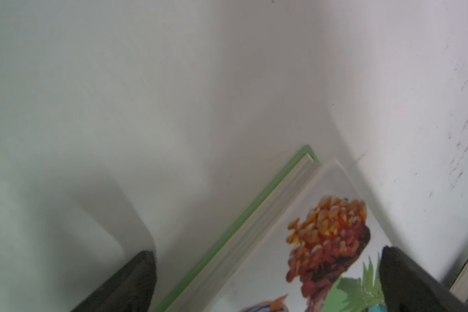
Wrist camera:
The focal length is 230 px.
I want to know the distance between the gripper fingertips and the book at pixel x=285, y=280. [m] around 0.009 metres
